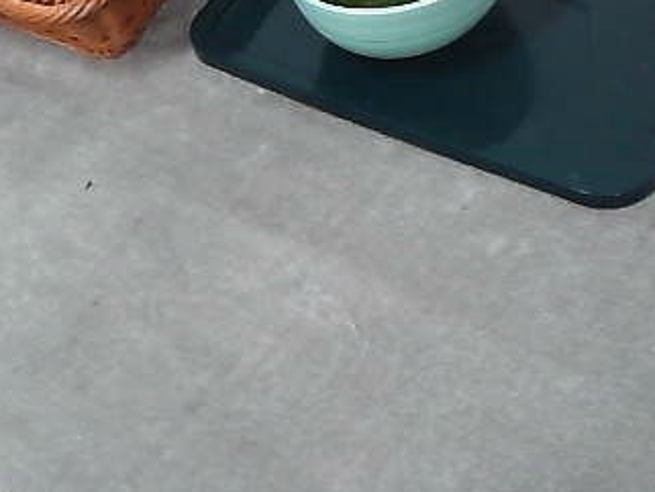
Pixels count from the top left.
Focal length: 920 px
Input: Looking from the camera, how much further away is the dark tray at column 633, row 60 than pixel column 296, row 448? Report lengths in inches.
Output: 3.0 in.
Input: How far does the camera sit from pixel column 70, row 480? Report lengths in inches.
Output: 15.2 in.
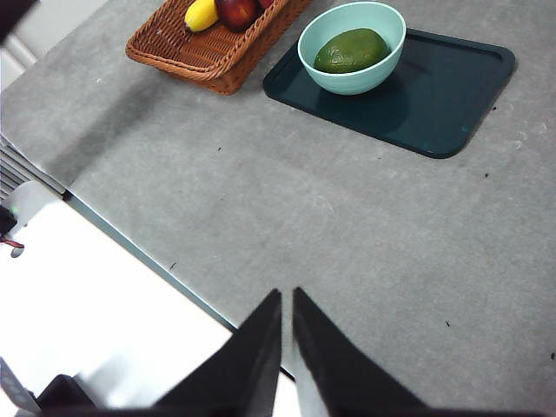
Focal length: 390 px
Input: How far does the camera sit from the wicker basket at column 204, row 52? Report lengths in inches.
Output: 22.8 in.
